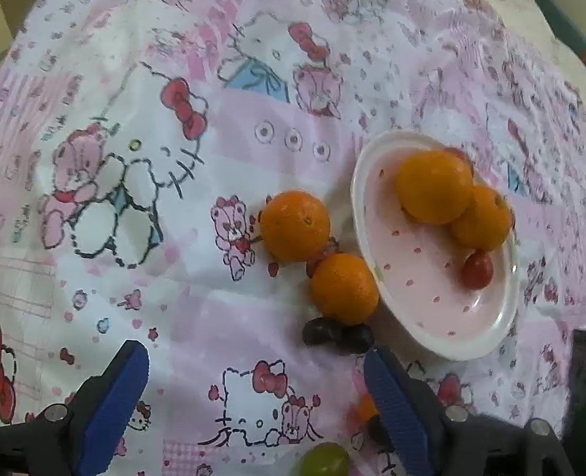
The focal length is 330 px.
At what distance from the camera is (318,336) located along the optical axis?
18.6 centimetres

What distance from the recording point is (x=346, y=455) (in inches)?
6.31

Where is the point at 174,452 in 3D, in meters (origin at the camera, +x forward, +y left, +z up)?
(0.135, 0.060, -0.112)

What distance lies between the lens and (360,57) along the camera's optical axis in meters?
0.281

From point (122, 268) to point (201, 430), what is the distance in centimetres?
9.7

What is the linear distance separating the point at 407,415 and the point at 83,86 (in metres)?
0.262

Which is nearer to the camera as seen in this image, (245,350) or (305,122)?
(245,350)

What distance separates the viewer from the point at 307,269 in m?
0.210

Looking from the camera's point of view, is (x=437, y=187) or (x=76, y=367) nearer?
(x=76, y=367)

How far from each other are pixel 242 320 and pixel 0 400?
0.524 ft

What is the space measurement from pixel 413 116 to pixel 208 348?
0.272m

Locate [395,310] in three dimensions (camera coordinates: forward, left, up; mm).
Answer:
(195, -66, -44)

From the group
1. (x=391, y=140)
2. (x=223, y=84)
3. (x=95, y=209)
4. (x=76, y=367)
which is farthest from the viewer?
(x=391, y=140)

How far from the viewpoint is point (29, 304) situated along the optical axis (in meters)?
0.131

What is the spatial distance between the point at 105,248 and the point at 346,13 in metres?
0.373

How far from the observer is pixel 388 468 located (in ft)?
0.587

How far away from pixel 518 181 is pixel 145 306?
41.6 cm

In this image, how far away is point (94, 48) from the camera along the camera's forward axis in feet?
0.627

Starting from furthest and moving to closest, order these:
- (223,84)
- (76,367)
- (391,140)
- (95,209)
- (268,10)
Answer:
(268,10)
(391,140)
(223,84)
(95,209)
(76,367)

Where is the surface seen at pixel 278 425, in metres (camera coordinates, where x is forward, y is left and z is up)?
(0.166, 0.006, -0.108)

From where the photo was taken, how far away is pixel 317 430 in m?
0.177

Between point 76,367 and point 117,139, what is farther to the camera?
point 117,139

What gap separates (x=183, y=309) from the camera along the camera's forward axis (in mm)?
165
